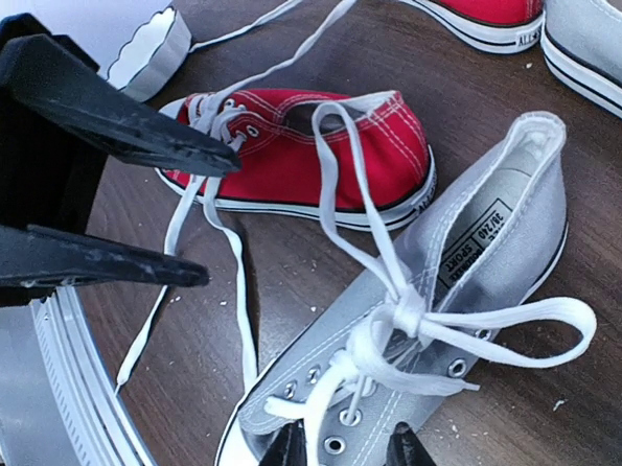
(1) Is the gripper aligned with the knot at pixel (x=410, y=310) to within 2 centimetres?
[A] Yes [B] No
Solution: [B]
(2) Should the red sneaker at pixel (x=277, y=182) go down or up in the frame in order to reach the grey shoe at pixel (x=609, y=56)?
[A] up [B] down
Solution: [A]
(3) Moving the red sneaker so it sits at the knot: farther from the camera, or closer to the camera?
[A] closer [B] farther
Solution: [A]
(4) Which horizontal direction does the knot take toward the grey shoe in this image, right or left?
[A] left [B] right
Solution: [B]
(5) Which way must the red sneaker move to reach the grey shoe, left or right?
[A] right [B] left
Solution: [A]
